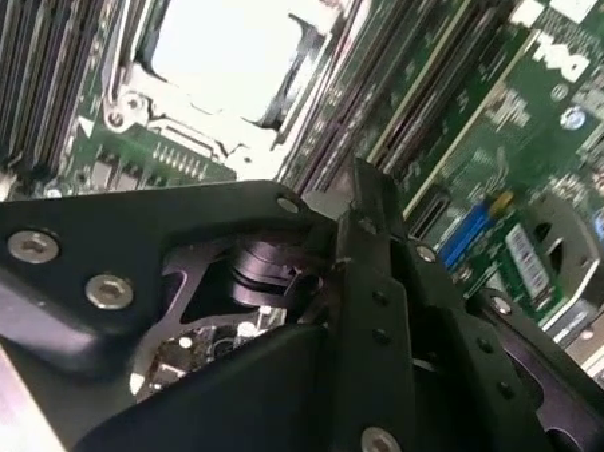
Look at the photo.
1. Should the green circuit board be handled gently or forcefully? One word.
Gently
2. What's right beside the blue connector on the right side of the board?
A small green circuit board with a white label is next to it.
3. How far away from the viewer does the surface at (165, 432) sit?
approx. 6.3 centimetres
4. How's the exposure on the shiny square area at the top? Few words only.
Overexposed, blown out to white
